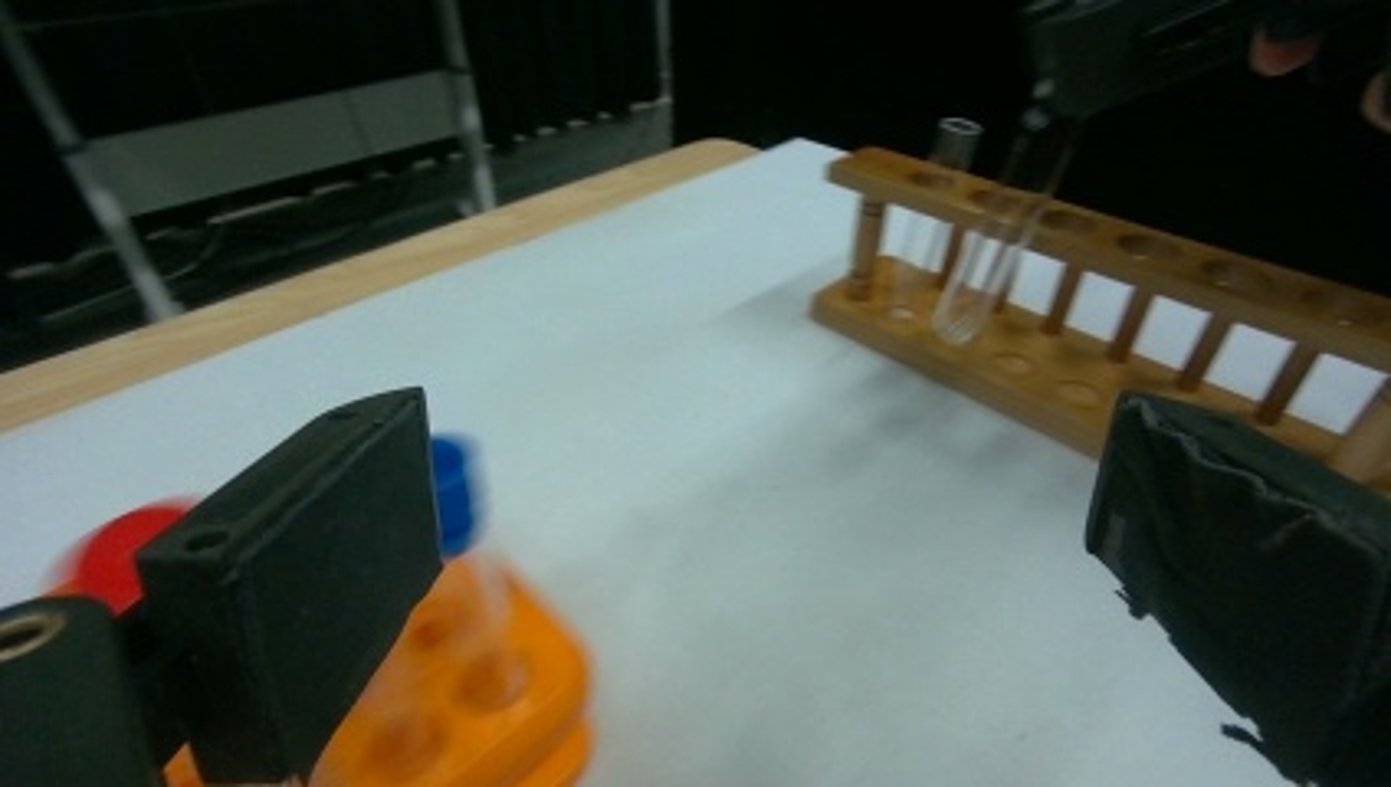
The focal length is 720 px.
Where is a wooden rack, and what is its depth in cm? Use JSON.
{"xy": [1051, 372], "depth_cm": 32.2}
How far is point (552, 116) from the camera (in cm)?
233.6
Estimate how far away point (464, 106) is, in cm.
165.2
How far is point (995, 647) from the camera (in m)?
0.229
